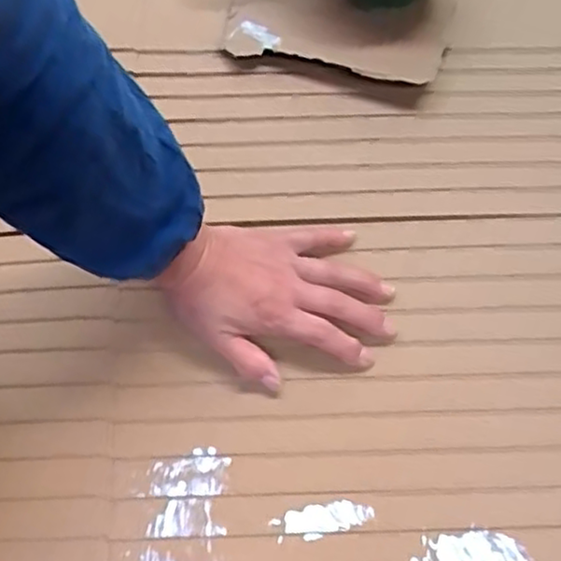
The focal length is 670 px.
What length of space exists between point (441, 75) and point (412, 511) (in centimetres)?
36.0

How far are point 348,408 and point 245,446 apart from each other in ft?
0.258

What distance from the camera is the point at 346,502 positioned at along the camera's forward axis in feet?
1.519

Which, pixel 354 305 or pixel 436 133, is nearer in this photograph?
pixel 354 305

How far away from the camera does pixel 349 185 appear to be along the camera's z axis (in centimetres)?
55.3

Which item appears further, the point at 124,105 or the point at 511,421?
the point at 511,421

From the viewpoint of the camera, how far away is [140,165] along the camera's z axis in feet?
1.266

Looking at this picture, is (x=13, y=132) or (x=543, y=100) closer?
(x=13, y=132)

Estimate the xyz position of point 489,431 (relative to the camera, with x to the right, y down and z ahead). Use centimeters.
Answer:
(14.5, 10.5, 48.2)

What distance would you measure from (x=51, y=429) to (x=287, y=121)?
31.6 cm

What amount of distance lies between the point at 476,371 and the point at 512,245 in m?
0.108

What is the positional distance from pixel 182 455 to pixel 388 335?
0.172 m

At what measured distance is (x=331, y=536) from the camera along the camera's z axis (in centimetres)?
45.6

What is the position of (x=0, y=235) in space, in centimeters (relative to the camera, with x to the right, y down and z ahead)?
(-23.4, -3.8, 54.7)

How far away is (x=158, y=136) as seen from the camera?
401 mm

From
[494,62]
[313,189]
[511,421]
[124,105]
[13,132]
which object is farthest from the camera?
[494,62]

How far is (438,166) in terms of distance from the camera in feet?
1.844

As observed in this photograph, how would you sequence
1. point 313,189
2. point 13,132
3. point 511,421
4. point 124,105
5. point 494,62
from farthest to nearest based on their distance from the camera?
point 494,62 → point 313,189 → point 511,421 → point 124,105 → point 13,132

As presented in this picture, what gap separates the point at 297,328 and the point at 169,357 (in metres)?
0.100

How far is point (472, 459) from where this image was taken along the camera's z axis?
47.5cm

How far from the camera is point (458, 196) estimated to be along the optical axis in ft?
1.806

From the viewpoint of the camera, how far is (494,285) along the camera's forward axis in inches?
20.56

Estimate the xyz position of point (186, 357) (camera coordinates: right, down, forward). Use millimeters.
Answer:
(-71, 57, 499)
